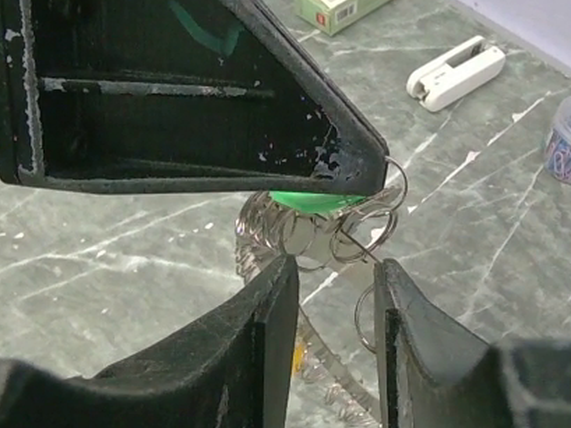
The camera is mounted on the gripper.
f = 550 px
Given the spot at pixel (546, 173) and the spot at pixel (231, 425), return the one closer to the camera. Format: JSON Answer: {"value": "spot at pixel (231, 425)"}
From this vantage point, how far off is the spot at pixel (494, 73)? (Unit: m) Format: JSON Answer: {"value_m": 0.523}
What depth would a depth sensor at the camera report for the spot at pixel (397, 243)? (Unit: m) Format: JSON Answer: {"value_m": 0.431}
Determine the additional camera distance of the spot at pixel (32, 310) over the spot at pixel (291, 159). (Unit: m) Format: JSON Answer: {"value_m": 0.278}
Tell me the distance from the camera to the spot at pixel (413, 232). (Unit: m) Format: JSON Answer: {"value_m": 0.436}
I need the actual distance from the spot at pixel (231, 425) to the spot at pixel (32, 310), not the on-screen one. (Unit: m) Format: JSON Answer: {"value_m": 0.382}
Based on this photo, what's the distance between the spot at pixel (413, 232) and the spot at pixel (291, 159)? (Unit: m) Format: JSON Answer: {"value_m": 0.317}
